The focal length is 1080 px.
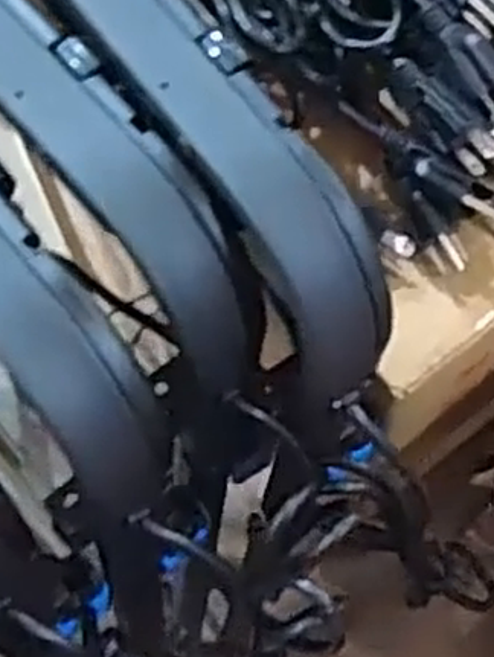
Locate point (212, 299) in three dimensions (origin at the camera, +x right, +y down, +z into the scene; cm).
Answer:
(-1.4, -1.2, 43.2)

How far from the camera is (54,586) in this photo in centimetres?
53.3

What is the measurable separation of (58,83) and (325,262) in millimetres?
131

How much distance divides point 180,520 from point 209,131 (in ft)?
0.724

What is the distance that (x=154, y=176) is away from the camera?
0.424 metres

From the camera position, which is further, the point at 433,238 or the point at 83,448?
the point at 433,238

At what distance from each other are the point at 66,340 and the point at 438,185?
209 mm

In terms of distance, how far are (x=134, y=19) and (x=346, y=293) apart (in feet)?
0.474

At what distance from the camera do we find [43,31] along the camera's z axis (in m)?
0.447

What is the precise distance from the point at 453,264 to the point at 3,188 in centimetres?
22.4

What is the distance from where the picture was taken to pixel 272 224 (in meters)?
0.416

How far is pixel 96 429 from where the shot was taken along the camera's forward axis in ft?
1.330

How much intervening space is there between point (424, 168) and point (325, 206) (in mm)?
111

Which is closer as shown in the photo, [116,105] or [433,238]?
[116,105]

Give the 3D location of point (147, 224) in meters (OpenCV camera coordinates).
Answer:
(-0.039, -0.041, 0.419)

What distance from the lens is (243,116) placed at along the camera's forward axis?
426mm

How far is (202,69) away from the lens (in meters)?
0.433

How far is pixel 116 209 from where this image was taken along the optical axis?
1.371 ft

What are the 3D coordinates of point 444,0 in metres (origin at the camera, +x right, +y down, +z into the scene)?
(0.094, -0.156, 0.502)

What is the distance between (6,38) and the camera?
441mm
